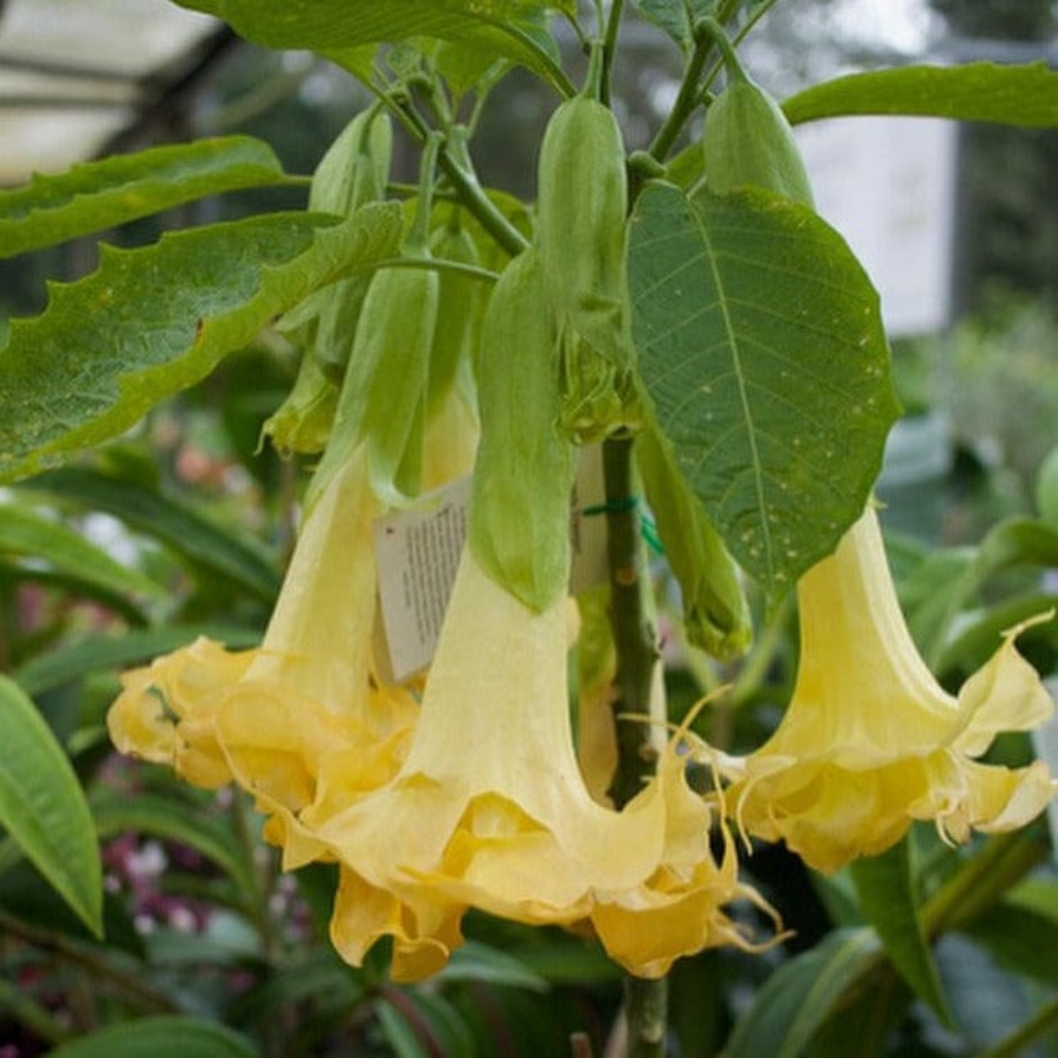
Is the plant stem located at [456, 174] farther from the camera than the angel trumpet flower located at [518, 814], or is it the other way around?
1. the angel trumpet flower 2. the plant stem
2
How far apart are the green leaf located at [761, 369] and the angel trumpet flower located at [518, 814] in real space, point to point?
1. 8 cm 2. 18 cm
2
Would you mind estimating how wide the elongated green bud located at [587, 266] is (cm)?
3 cm
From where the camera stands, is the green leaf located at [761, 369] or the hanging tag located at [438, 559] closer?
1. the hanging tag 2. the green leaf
2
